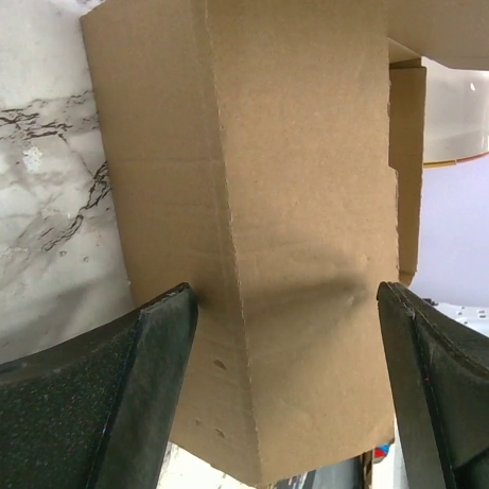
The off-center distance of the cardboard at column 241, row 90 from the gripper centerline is 0.4 in left.
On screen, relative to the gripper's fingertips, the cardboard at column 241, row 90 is higher.
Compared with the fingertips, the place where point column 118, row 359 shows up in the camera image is lower.
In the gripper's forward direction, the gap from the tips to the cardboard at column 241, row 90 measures 1.1 in.
